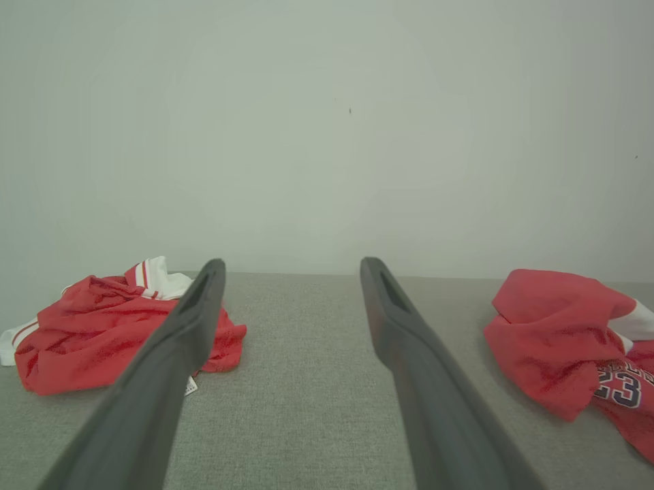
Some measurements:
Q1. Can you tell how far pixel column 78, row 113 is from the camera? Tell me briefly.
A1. Approximately 54.2 centimeters.

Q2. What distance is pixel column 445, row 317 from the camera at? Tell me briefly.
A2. That's 41.9 centimeters.

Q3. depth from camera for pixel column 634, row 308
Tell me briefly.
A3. About 29.2 centimeters.

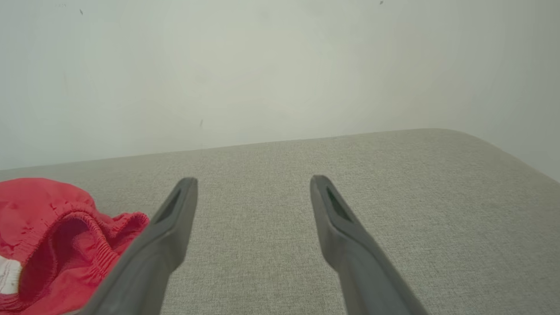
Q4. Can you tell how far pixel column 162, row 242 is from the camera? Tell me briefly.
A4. Approximately 7.9 centimeters.

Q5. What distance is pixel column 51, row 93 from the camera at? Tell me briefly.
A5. That's 58.2 centimeters.

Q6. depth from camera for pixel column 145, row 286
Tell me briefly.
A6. About 6.7 centimeters.

